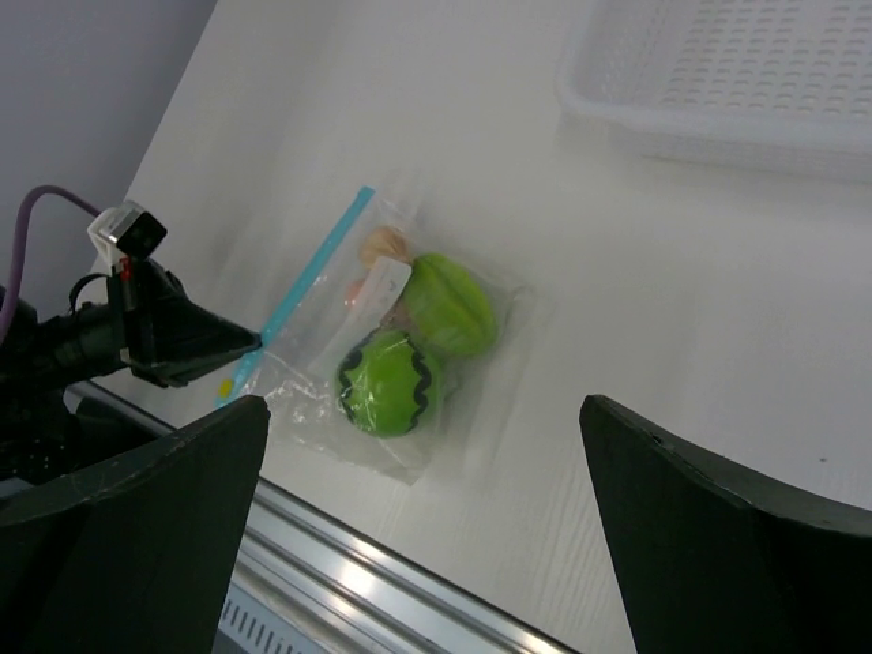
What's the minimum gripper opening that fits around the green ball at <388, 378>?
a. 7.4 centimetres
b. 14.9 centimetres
a
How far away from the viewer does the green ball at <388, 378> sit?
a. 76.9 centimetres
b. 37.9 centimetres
b
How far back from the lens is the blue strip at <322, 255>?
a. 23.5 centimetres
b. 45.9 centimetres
b
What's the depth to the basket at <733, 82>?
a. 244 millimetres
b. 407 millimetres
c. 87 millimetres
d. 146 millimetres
b
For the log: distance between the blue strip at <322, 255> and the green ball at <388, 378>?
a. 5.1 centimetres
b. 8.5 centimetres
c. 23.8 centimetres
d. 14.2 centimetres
d
